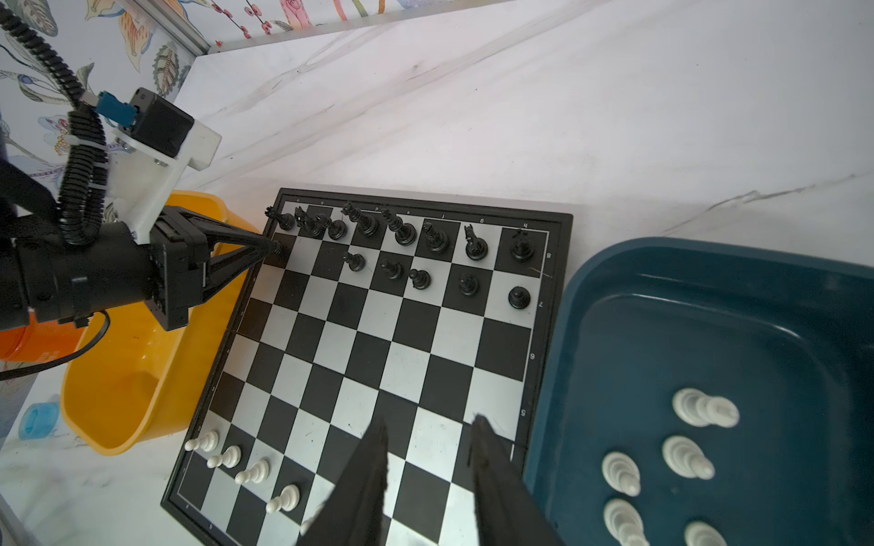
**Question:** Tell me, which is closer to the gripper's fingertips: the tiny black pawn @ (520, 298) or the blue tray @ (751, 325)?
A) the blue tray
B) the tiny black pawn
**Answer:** B

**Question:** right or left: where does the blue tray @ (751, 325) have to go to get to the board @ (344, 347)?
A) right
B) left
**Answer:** B

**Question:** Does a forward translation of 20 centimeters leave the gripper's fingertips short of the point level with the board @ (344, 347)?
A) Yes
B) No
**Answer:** B

